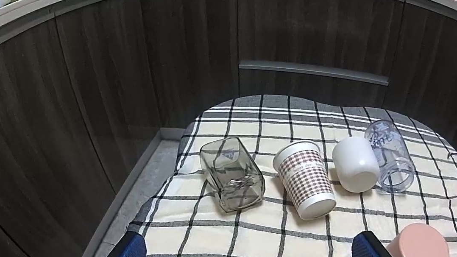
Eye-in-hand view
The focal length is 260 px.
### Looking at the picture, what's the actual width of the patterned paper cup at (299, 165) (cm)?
5.8 cm

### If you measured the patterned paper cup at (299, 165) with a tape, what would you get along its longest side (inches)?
4.2 in

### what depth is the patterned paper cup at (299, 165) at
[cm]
33.7 cm

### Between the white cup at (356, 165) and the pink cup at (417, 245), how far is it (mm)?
174 mm

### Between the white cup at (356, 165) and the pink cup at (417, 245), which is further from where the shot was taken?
the white cup

